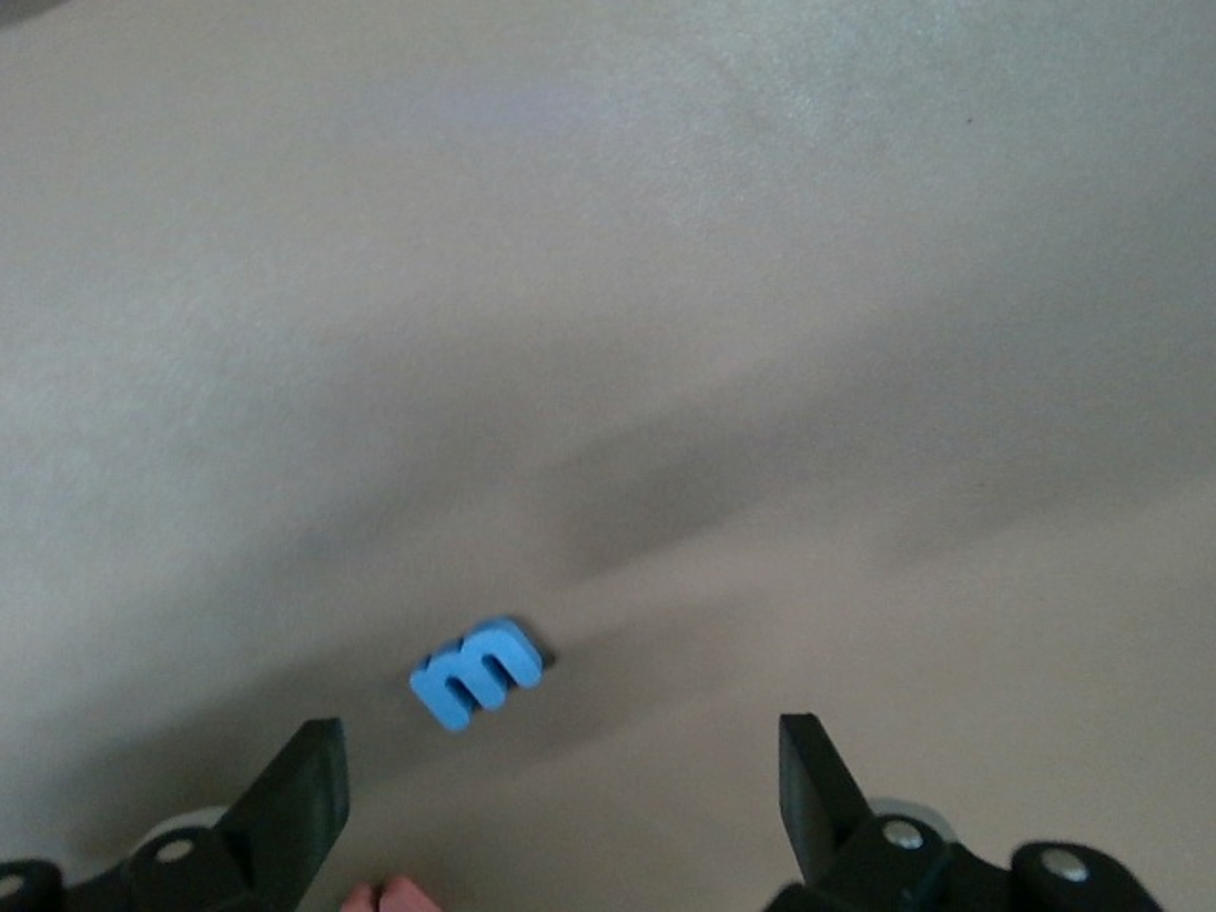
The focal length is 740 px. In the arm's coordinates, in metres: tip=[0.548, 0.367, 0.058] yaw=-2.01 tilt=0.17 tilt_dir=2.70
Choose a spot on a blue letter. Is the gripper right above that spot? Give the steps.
Blue letter: at (496, 656)
Where the gripper would land: (574, 596)
Gap right in the image ≈ -0.023 m
Gap up in the image ≈ -0.015 m
Image right, in the arm's axes = (cos(yaw), sin(yaw)) = (cos(-2.01), sin(-2.01)) = (-0.425, -0.905)
Image up, in the arm's axes = (-sin(yaw), cos(yaw)) = (0.905, -0.425)
Move = gap right × image right + gap up × image up = -0.023 × (-0.425, -0.905) + (-0.015) × (0.905, -0.425) = (-0.004, 0.027) m
Goal = tip + move = (0.548, 0.367) + (-0.004, 0.027) = (0.544, 0.394) m
Length of the move = √((-0.004)² + 0.027²) = 0.027 m
Lined up (within 0.02 m)? 0.027 ≥ 0.02, so no
